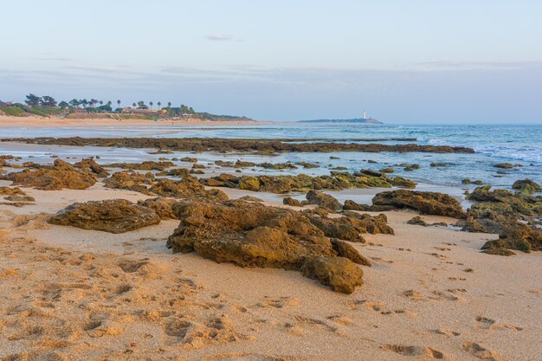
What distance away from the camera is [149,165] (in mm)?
20203

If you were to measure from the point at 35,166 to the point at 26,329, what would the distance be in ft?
49.8

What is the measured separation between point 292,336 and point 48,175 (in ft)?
32.2

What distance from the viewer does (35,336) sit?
367 centimetres

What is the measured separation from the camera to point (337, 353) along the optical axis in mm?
3783

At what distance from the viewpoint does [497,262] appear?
6949 mm

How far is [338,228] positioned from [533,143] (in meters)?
50.7

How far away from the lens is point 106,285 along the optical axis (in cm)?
486

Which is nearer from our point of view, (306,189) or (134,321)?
(134,321)

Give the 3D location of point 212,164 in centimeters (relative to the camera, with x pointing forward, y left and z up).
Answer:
(2362, 264, 74)

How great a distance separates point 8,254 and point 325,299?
3.52 metres

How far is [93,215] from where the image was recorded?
7.38 meters

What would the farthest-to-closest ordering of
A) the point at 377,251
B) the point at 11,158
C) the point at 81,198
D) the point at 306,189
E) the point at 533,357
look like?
the point at 11,158 > the point at 306,189 > the point at 81,198 > the point at 377,251 > the point at 533,357

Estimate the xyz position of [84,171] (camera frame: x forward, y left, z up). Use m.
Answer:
(15.75, 5.62, 0.26)

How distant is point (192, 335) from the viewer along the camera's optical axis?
3.86 metres

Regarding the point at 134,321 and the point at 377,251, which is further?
the point at 377,251

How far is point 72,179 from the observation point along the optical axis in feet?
40.0

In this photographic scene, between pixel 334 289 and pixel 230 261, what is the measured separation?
1.25 m

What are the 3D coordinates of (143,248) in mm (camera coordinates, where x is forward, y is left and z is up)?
(6484, 1584, -848)

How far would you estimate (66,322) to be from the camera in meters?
3.92

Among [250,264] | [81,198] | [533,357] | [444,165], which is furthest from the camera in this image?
[444,165]

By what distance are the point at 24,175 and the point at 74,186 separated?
177 centimetres
